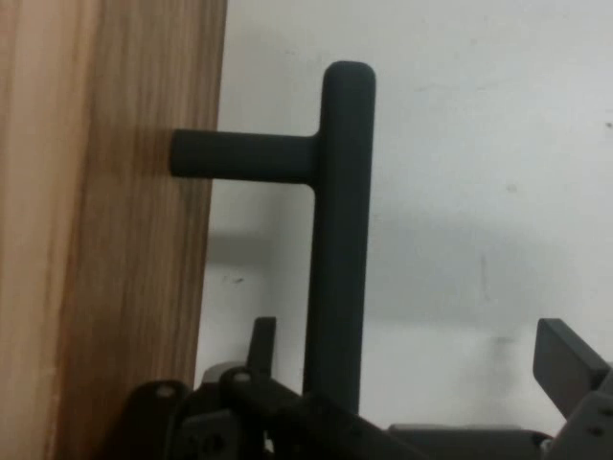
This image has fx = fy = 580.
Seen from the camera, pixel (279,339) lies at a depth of 23 centimetres.
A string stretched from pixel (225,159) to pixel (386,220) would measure 11 centimetres.
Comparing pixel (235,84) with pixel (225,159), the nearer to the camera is pixel (225,159).
